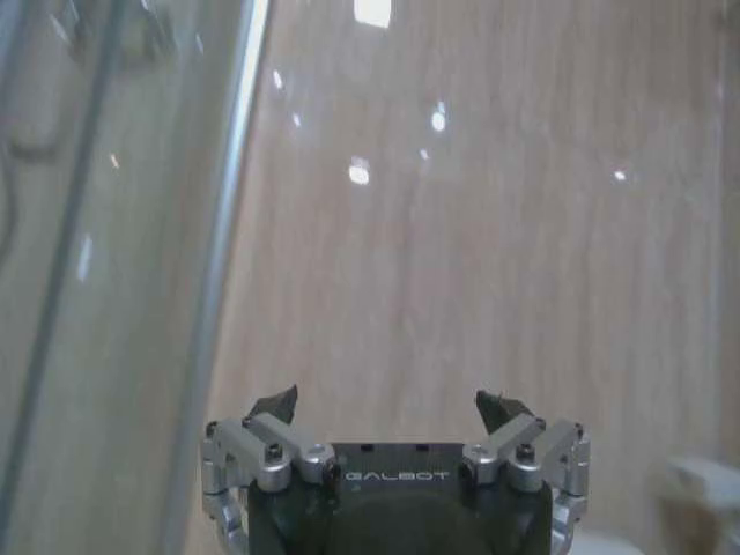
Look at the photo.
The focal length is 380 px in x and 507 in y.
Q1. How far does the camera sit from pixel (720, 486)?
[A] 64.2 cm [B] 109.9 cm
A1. A

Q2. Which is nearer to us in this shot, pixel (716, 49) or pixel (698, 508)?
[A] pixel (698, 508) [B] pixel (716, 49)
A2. A

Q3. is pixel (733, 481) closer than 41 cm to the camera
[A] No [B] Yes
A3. A

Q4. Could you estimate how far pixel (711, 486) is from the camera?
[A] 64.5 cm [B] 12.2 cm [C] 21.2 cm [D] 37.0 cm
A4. A

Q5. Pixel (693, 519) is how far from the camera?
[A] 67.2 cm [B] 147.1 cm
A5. A

